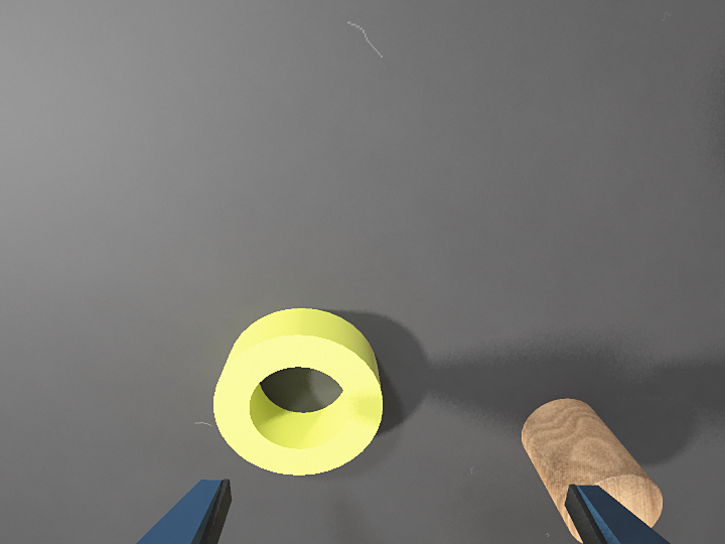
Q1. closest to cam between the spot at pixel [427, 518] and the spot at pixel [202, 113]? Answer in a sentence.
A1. The spot at pixel [202, 113] is nearer.

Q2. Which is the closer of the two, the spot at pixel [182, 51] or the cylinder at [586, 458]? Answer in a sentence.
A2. The spot at pixel [182, 51] is closer.

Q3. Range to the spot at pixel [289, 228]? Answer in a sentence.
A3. Its depth is about 14.5 cm.

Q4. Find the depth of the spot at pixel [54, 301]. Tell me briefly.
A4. Close to 14.9 cm.

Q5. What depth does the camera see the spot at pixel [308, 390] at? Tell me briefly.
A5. About 16.6 cm from the camera.

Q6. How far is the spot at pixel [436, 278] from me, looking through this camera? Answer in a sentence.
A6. It's roughly 15.4 cm from the lens.

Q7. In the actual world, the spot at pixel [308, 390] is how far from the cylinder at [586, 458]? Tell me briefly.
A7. Estimated: 9.6 cm.

